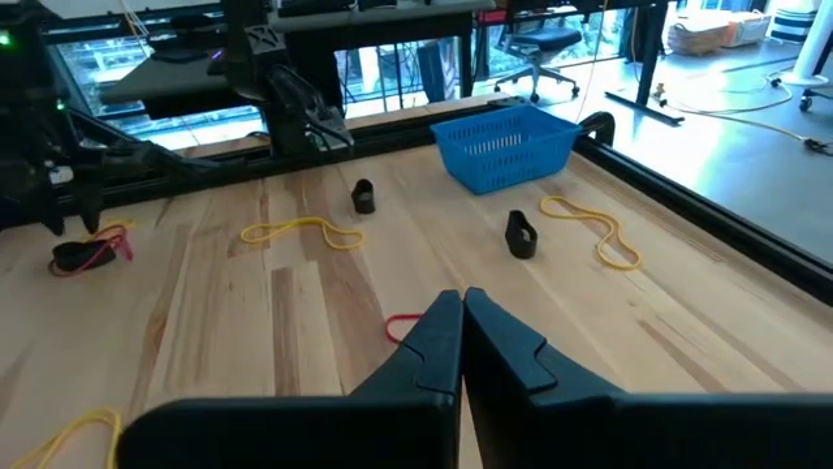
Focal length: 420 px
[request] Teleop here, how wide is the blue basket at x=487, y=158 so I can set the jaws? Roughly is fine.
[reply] Something like 0.16 metres.
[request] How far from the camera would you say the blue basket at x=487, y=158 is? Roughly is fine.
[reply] Looks like 0.46 metres.
